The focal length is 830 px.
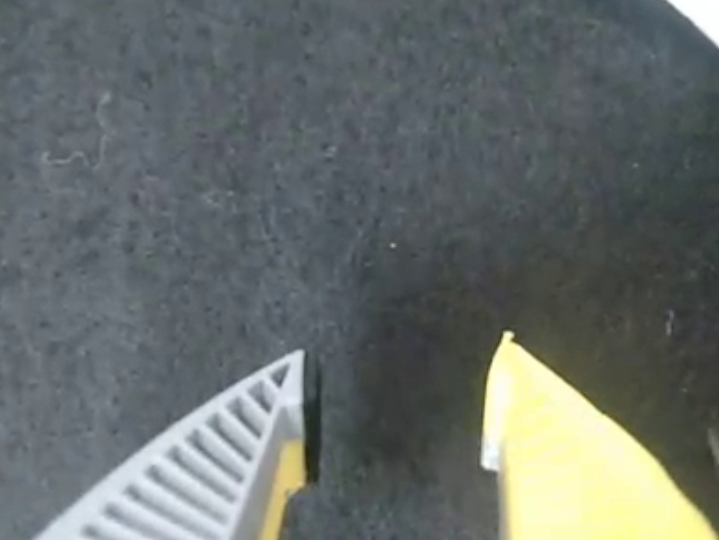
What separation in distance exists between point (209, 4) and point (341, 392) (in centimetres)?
6.7

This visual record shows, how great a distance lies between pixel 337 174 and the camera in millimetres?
135

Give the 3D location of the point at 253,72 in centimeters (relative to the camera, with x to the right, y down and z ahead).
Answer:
(-1.7, -3.2, 13.4)

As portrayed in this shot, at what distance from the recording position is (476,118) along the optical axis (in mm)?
133

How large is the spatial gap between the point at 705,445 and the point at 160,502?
0.090m

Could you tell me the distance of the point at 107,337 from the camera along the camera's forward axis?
0.141 m

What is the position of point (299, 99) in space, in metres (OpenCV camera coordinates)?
(-0.010, -0.028, 0.134)

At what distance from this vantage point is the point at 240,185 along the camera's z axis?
0.137 m

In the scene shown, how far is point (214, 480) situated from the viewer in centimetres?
9.8

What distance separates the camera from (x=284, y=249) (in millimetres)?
137

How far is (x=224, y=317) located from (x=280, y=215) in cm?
2.0

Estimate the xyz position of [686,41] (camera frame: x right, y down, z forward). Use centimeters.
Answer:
(5.1, -3.6, 13.0)

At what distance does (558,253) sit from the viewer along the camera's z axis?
135mm

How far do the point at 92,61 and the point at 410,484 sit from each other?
0.288 ft

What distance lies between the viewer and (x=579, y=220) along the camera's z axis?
0.134 m

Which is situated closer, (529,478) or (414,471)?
(529,478)

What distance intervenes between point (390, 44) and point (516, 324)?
0.164 feet

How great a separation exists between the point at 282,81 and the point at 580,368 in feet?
0.222

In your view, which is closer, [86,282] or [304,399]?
[304,399]

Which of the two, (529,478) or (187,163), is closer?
(529,478)

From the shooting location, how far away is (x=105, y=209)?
0.454 feet
